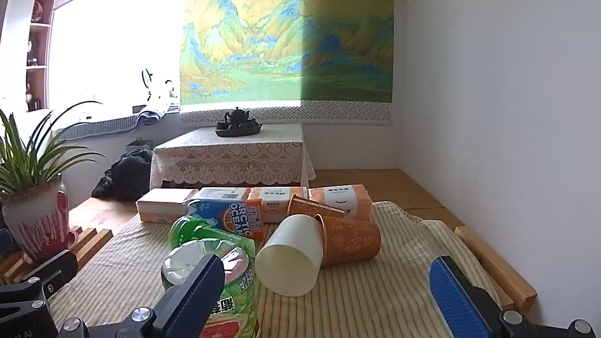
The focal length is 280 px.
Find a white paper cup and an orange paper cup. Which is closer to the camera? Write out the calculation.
White paper cup: pixel (288, 263), depth: about 29.7 cm
Orange paper cup: pixel (348, 239), depth: about 35.5 cm
Compare the depths: 29.7 < 35.5
Answer: white paper cup
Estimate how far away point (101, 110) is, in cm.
211.4
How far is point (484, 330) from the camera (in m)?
0.060
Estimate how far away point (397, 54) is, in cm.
170.7
